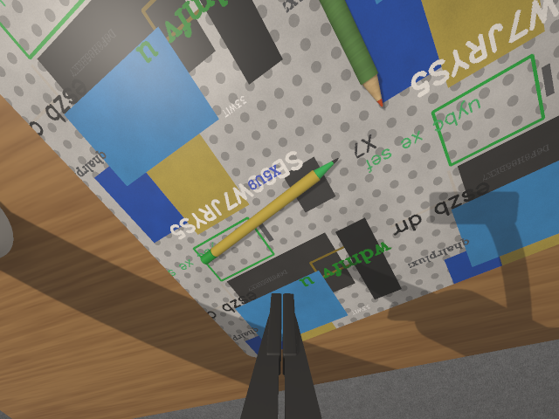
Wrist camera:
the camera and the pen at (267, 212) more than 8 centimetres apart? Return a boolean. True
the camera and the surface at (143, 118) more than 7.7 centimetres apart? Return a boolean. True
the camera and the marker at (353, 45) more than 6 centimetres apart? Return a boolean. True
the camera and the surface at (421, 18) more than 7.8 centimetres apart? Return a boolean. True
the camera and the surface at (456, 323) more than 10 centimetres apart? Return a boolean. True
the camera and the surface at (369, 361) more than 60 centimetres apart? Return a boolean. False
